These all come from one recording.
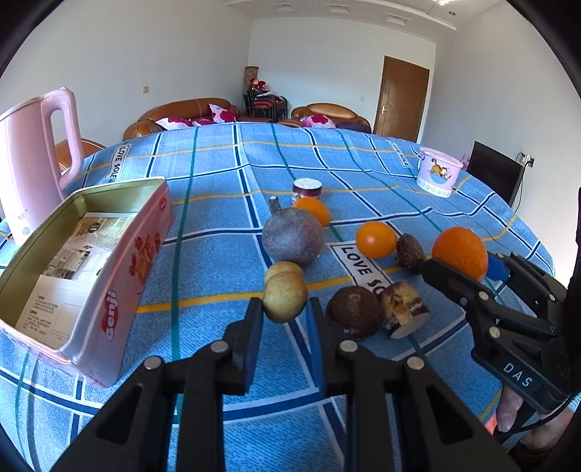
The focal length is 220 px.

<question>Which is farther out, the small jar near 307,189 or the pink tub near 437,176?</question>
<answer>The pink tub, by depth.</answer>
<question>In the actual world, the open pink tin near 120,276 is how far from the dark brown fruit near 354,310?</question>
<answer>Just about 15.0 cm.</answer>
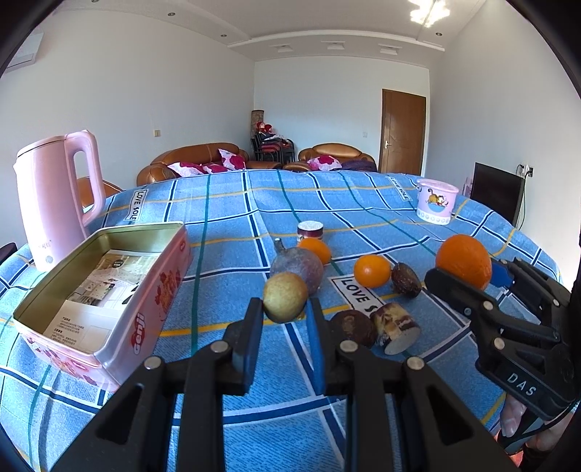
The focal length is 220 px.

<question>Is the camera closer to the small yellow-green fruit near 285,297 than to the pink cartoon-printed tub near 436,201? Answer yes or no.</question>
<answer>yes</answer>
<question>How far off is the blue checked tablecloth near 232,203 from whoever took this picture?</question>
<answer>Approximately 40.7 cm.</answer>
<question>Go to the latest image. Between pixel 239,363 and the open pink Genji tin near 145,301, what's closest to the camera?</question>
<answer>Looks like pixel 239,363.</answer>
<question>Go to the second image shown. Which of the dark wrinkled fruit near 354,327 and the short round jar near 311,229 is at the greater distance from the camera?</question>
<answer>The farther one is the short round jar.</answer>
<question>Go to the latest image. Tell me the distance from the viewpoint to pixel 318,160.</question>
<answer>The camera is 335.4 cm from pixel 318,160.</answer>
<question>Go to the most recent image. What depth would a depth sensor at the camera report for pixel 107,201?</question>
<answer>I'd estimate 37.7 cm.</answer>
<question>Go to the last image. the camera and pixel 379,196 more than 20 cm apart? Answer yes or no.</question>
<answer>yes</answer>
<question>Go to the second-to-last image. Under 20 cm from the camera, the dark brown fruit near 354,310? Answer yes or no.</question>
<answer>yes</answer>
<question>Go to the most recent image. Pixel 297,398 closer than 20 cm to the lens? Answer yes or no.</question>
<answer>yes</answer>
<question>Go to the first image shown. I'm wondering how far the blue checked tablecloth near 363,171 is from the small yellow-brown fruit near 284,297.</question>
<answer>I'd say 36.2 cm.</answer>
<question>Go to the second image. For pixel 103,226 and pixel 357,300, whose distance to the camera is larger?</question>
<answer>That's pixel 103,226.</answer>
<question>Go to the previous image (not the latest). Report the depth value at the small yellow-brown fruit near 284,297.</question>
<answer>Looks like 11.3 cm.</answer>
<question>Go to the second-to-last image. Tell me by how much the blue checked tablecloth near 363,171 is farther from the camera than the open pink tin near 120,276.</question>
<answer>Estimated 27.6 cm.</answer>
